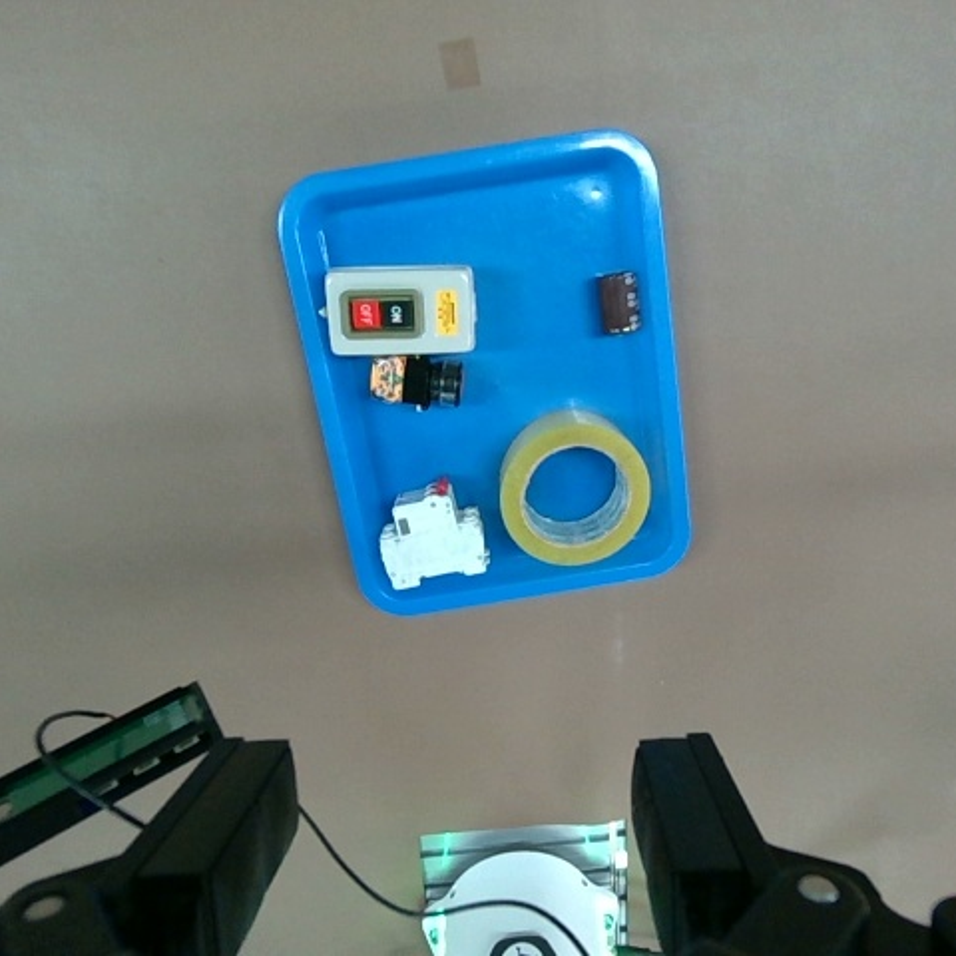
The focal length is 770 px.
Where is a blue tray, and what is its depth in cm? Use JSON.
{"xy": [550, 214], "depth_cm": 55.5}
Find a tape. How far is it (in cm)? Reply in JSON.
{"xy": [598, 536], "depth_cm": 59.1}
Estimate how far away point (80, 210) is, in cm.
54.0
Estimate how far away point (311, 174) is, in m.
0.541
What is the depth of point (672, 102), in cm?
53.7
